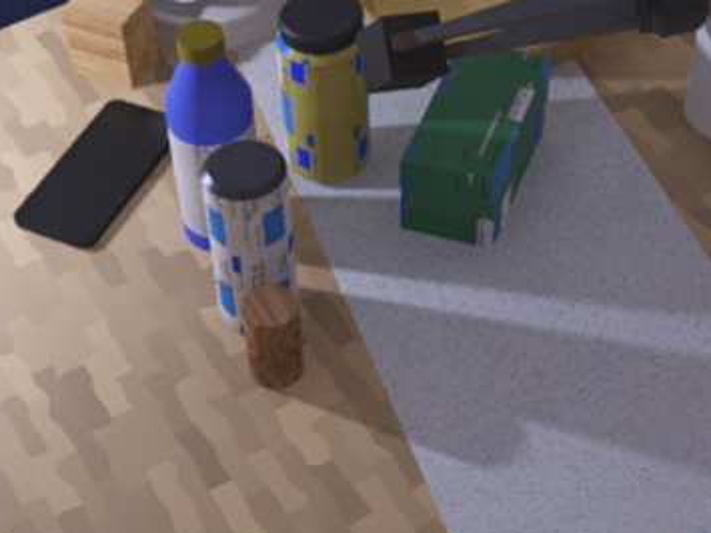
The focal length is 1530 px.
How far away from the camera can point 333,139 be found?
107.6cm

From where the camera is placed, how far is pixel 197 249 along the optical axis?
1.075m

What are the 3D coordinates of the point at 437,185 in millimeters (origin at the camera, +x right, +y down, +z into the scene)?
(53, -54, 1038)

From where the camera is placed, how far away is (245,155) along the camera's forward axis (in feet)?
3.092

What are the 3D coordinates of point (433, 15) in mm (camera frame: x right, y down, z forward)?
(41, -134, 843)

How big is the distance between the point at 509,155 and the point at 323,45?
14.3 cm

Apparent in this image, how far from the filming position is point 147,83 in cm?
120.0

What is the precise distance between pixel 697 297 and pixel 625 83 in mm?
214

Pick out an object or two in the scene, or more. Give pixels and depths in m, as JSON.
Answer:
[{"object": "jar", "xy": [323, 85], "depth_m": 1.040}, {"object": "block", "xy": [405, 63], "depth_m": 0.833}, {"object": "bottle", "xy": [203, 115], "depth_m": 0.983}]

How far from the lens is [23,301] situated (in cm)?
104.7

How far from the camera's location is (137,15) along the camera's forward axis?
1.166 m

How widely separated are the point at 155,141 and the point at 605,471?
0.421m

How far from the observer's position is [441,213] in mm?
1056

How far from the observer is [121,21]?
1.153 metres
